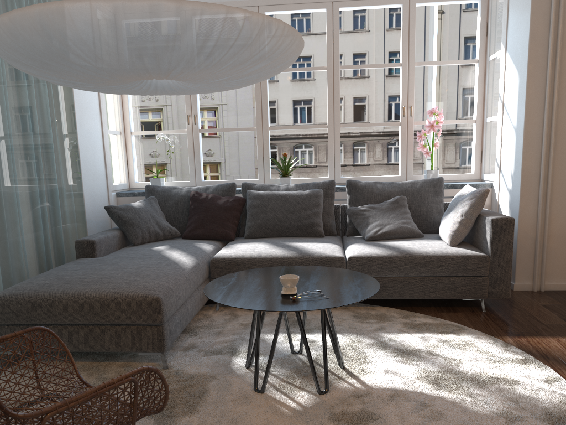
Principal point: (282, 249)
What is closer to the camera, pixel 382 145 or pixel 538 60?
pixel 538 60

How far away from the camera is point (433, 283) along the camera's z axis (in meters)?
3.33

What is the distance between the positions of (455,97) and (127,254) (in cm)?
5277

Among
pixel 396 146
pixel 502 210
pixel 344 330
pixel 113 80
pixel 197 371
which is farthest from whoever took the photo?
pixel 396 146

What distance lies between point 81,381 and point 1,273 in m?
1.41

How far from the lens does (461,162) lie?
50.8 metres

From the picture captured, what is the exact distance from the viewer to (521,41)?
12.0 feet

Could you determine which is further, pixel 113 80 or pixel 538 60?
pixel 538 60

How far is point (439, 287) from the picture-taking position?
3.33 meters

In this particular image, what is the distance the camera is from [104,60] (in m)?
1.95

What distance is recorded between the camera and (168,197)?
4267mm

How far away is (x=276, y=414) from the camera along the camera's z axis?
2.07 metres

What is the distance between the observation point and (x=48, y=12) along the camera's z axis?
1737 mm

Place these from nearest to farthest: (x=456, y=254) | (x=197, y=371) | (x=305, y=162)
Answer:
(x=197, y=371), (x=456, y=254), (x=305, y=162)

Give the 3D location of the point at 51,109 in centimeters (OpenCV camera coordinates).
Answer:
(-169, -102, 357)

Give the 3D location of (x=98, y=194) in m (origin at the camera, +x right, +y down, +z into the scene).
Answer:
(-1.62, -0.48, 4.29)

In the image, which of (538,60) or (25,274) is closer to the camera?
(25,274)

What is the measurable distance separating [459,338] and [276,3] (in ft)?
11.2

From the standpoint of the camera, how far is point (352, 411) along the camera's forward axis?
208cm

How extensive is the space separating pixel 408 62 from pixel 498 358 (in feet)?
9.91

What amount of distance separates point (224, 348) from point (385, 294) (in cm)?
121

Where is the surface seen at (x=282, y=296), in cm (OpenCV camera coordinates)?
(0, 21, 217)

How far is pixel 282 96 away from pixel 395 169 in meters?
16.2
